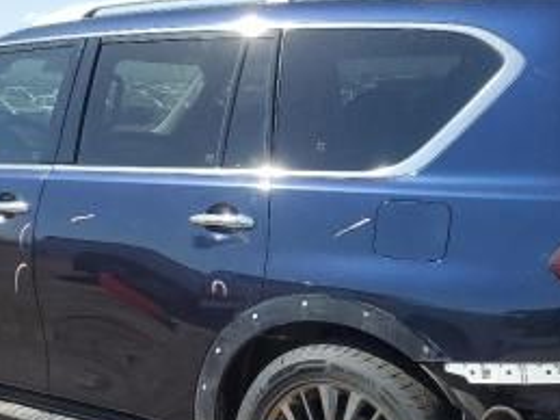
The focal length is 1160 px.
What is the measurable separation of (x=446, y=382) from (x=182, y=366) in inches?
42.4

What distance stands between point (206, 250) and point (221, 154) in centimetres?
36

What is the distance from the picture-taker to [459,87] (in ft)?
11.9

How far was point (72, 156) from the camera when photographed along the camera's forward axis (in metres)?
4.61

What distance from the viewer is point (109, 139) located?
4535mm

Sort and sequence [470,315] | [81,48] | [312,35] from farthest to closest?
1. [81,48]
2. [312,35]
3. [470,315]

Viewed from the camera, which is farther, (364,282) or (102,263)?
(102,263)

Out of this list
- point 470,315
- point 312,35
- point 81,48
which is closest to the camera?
point 470,315

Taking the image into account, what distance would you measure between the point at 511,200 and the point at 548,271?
0.80 ft

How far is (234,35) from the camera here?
4.23 meters

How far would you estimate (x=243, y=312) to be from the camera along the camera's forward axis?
3.86m

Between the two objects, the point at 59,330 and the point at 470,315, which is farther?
the point at 59,330

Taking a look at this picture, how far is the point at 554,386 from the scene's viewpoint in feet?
10.6

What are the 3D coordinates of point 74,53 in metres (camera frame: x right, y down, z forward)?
(-0.84, -0.64, 4.78)

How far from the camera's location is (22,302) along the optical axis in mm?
4607

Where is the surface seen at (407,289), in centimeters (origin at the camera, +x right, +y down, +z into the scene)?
(38, 24, 347)

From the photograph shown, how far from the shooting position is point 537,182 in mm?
3353

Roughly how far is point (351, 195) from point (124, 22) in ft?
4.83

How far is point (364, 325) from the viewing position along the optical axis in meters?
3.54

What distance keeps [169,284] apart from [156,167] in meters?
0.47

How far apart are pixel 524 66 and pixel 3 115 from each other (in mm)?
2422

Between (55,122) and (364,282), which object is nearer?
(364,282)

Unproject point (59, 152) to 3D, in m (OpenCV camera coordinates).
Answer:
(-0.88, -0.23, 4.66)
